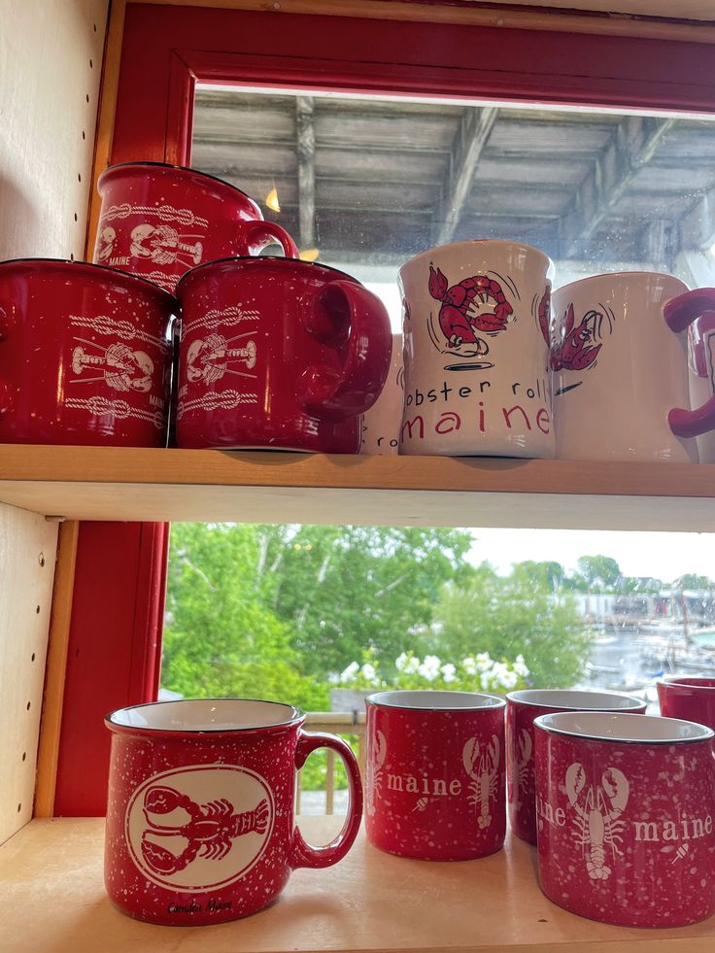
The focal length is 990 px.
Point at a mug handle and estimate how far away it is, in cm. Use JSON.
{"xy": [354, 804], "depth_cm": 48.6}
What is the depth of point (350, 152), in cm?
72.5
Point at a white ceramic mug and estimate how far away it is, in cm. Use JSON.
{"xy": [477, 351], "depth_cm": 46.0}
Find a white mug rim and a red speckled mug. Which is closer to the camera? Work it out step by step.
White mug rim: pixel (201, 728), depth ≈ 51.4 cm
Red speckled mug: pixel (212, 807), depth ≈ 44.2 cm
Depths: 44.2 < 51.4
Closer to the camera: red speckled mug
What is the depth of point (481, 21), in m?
0.690
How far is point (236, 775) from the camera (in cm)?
44.8
